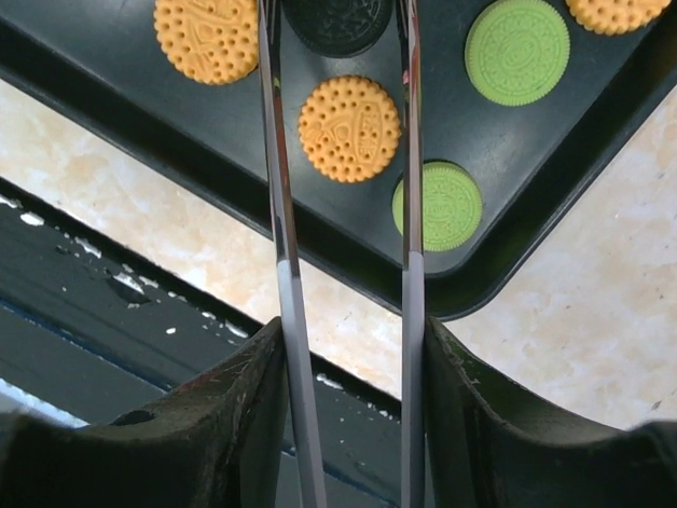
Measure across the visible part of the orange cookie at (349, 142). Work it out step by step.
Physical size ≈ 4.8 cm
Edges: (349, 76), (349, 182)
Size in the image = 182 - 76 = 106 px
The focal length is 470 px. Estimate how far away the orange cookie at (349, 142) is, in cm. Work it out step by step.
Distance from the camera = focal length · physical size / size in the image = 470 · 4.8 / 106 = 21.3 cm
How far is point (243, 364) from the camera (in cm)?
10.1
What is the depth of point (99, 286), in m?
0.266
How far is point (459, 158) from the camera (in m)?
0.230
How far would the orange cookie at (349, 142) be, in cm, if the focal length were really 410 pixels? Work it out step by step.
Distance from the camera = focal length · physical size / size in the image = 410 · 4.8 / 106 = 18.6 cm
